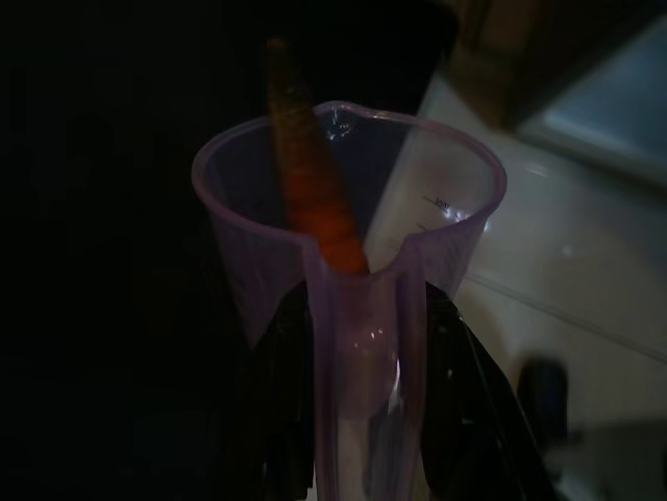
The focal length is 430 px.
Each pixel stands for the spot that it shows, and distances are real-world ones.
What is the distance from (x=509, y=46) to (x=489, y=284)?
15.75 inches

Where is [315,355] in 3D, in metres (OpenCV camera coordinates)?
(-0.004, 0.020, 0.078)

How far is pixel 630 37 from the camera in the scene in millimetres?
388

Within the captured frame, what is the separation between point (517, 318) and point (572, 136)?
11.52 inches

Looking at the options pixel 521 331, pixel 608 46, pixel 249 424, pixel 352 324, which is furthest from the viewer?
pixel 521 331

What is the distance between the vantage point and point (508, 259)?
0.672 m

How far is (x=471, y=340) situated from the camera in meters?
0.078

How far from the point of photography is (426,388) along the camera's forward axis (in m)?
0.079

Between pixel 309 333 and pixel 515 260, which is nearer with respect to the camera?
pixel 309 333

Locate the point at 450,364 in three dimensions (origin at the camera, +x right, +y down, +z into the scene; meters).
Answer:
(0.020, 0.021, 0.074)

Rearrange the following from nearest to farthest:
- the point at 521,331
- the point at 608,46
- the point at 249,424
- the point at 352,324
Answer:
the point at 249,424
the point at 352,324
the point at 608,46
the point at 521,331

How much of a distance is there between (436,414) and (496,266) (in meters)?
0.635

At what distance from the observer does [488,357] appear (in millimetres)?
76

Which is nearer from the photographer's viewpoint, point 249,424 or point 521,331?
point 249,424

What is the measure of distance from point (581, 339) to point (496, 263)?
0.587 feet

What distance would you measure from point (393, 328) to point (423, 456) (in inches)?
0.99

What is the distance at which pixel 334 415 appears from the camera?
81mm

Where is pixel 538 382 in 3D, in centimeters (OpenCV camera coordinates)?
(30.5, 20.7, 64.3)

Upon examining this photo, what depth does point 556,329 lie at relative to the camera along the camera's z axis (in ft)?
2.179

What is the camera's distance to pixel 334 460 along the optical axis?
84mm

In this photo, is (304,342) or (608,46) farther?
(608,46)

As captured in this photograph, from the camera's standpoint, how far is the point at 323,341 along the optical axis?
8.2cm
